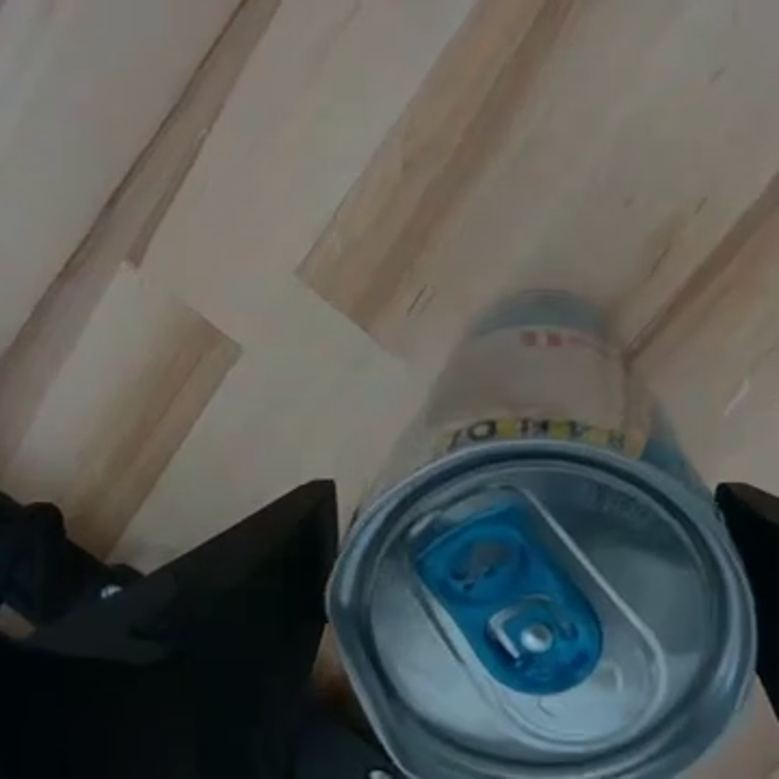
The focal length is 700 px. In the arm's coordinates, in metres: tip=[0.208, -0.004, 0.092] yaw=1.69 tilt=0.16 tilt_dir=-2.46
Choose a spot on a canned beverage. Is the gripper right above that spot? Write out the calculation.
Canned beverage: pixel (542, 613)
Where the gripper would land: (540, 518)
Offset right in the image ≈ 0.000 m
Offset up in the image ≈ -0.003 m
Image right, in the arm's axes = (cos(yaw), sin(yaw)) = (cos(1.69), sin(1.69)) = (-0.119, 0.993)
Image up, in the arm's axes = (-sin(yaw), cos(yaw)) = (-0.993, -0.119)
Move = offset right × image right + offset up × image up = 0.000 × (-0.119, 0.993) + (-0.003) × (-0.993, -0.119) = (0.003, 0.000) m
Goal = tip + move = (0.208, -0.004) + (0.003, 0.000) = (0.211, -0.004) m
Distance to move = √(0.003² + 0.000²) = 0.003 m
Lined up (within 0.02 m)? 0.003 < 0.02, so yes
